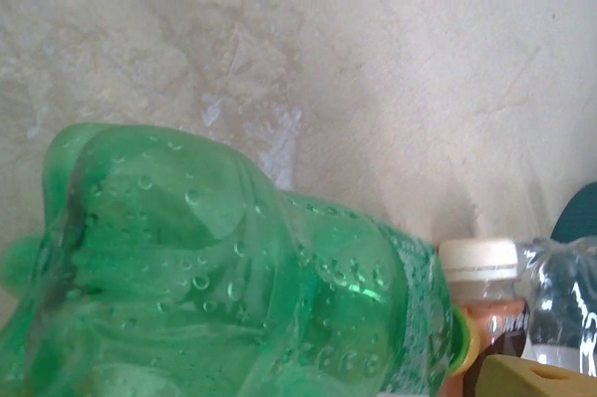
Pushing the green bottle at (197, 297) away from the brown Nescafe bottle at (480, 266): right or left, camera view? left
In 'the brown Nescafe bottle at (480, 266) is ___ the camera than the green bottle at (197, 297)', which phrase, farther from or closer to, would make the sentence wrong? closer to
Would the brown Nescafe bottle at (480, 266) need a longer hook than the green bottle at (197, 297) to pull it in to the camera? yes
Copying the photo's arrangement of the green bottle at (197, 297) and the brown Nescafe bottle at (480, 266) onto a shelf, which side would the green bottle at (197, 297) occupy, left or right? left
